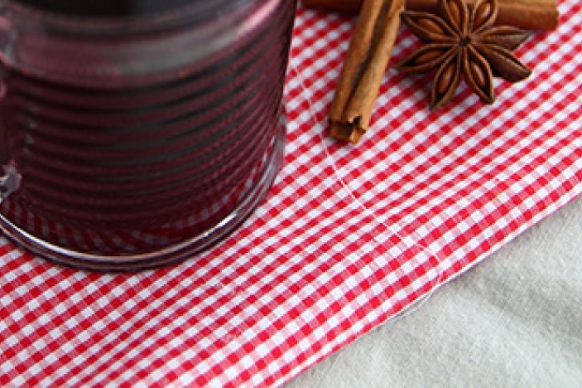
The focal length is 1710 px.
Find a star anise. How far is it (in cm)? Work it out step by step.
Pixel: (464, 46)
Edges: (403, 21), (529, 70)
Apparent span = √((529 - 403)² + (70 - 21)²) = 135 px
Real span ≈ 3.1 cm
Depth = focal length × real span / apparent span = 1710 × 3.1 / 135 = 39.3 cm
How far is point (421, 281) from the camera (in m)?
0.366
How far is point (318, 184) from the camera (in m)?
0.385
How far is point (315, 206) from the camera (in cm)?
38.1
